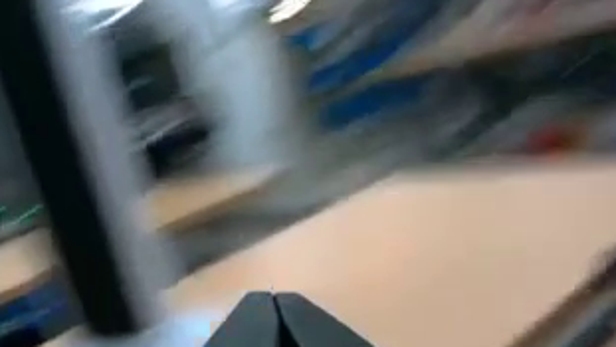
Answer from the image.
Q1. Can you tell if the surface at x=508, y=330 is more than 200cm away from the camera? Yes or no?
A1. No

Q2. i need the depth for the surface at x=163, y=62
I need it in centimeters. Leave out the unit.
A2. 264

Q3. Which is nearer to us in this shot, the surface at x=430, y=88 or the surface at x=426, y=209?
A3. surface at x=426, y=209

Q4. Please identify which of the surface at x=367, y=4 and the surface at x=460, y=112 is nearest the camera.
A4. surface at x=460, y=112

Q5. Could you check if the surface at x=10, y=296 is closer to the camera than 200cm? Yes or no?
A5. Yes

Q6. How far are the surface at x=426, y=209 and the surface at x=367, y=4 from each other, in centimeters? Leave out the unit.
A6. 406

